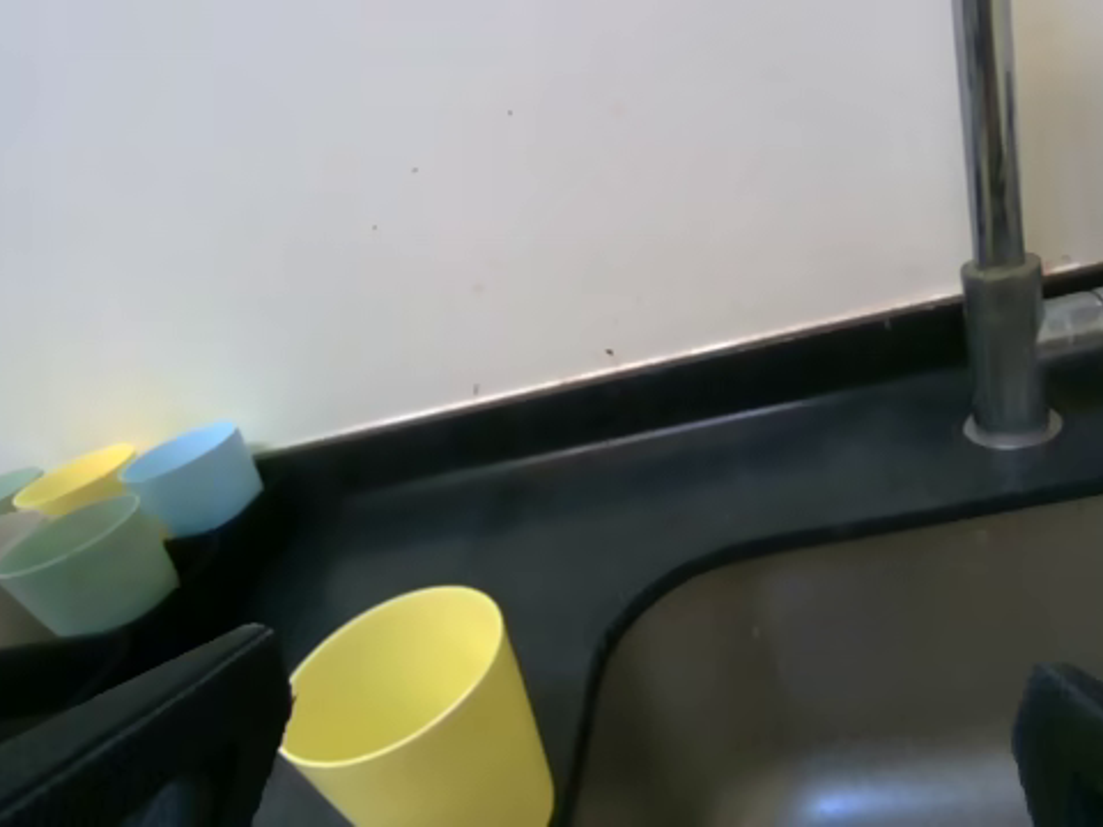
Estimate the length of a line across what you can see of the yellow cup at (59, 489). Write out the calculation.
Actual size ≈ 7.3 cm
Edge pixels: (14, 506), (122, 467)
Size in the image = √((122 − 14)² + (506 − 467)²) = 115 px
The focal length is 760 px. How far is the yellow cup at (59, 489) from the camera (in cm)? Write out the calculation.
Depth = focal length × actual size ÷ size in the image = 760 × 7.3 ÷ 115 = 48.2 cm
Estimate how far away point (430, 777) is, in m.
0.22
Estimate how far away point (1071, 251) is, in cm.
47.5
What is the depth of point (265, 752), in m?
0.09
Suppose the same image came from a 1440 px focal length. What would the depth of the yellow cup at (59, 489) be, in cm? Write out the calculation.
Depth = focal length × actual size ÷ size in the image = 1440 × 7.3 ÷ 115 = 91.4 cm
